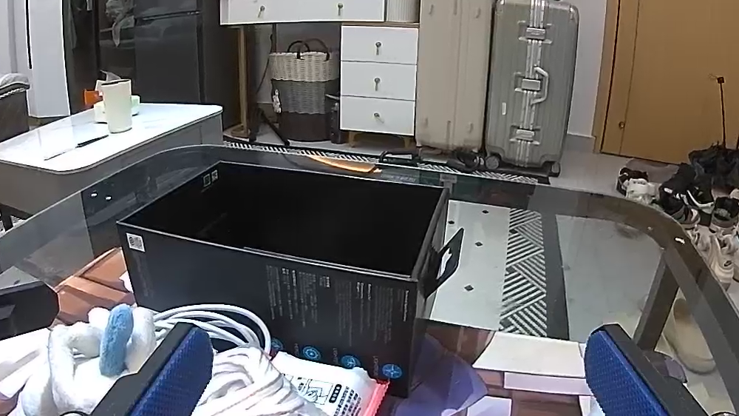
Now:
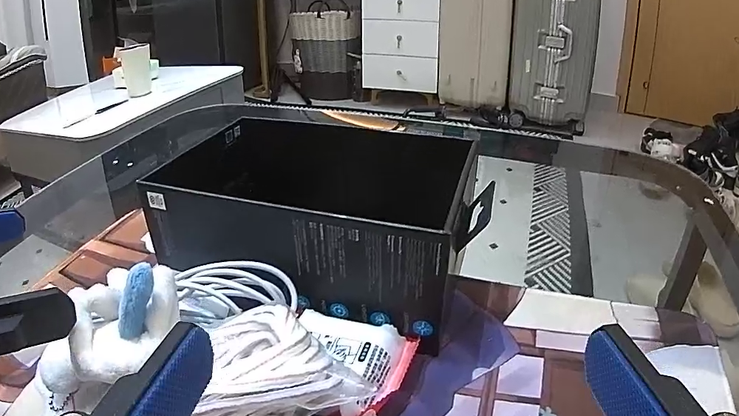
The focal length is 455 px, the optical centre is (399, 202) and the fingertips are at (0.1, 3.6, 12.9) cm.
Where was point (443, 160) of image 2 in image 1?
[412, 208]
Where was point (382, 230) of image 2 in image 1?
[352, 277]
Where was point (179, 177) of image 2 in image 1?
[158, 218]
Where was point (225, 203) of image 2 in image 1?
[201, 247]
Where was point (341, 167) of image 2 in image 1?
[315, 214]
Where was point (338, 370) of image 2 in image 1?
[309, 410]
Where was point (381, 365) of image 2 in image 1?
[352, 406]
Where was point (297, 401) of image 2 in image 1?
out of view
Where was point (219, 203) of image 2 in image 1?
[195, 247]
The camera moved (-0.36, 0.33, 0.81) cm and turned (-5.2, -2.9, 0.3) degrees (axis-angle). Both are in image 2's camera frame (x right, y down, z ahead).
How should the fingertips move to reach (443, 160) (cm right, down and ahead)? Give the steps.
In image 1: (412, 208)
Lens distortion: small
Corrected for the turn = (412, 208) rotated by (5.2, 2.9, -0.3) degrees = (435, 166)
Disparity in x = 435 - 443 = -8 px, too small to triangulate
Depth by eye: about 29.4 cm
Right of the camera = (x - centre x) * depth / focal length = (443 - 399) * 29.4 / 455 = 2.8 cm
Down from the camera = (y - centre y) * depth / focal length = (160 - 202) * 29.4 / 455 = -2.7 cm
From the fingertips = (right, down, depth) - fingertips = (2.8, -2.7, 29.4) - (0.1, 3.6, 12.9) = (2.7, -6.3, 16.5) cm
Between the fingers? no
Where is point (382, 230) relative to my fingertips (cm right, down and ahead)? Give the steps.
In image 1: (352, 277)
Lens distortion: small
Corrected for the turn = (352, 277) rotated by (5.2, 2.9, -0.3) degrees = (376, 235)
Disparity in x = 376 - 382 = -6 px, too small to triangulate
Depth by eye: about 19.2 cm
Right of the camera = (x - centre x) * depth / focal length = (382 - 399) * 19.2 / 455 = -0.7 cm
Down from the camera = (y - centre y) * depth / focal length = (230 - 202) * 19.2 / 455 = 1.2 cm
From the fingertips = (right, down, depth) - fingertips = (-0.7, 1.2, 19.2) - (0.1, 3.6, 12.9) = (-0.8, -2.4, 6.3) cm
Between the fingers? no
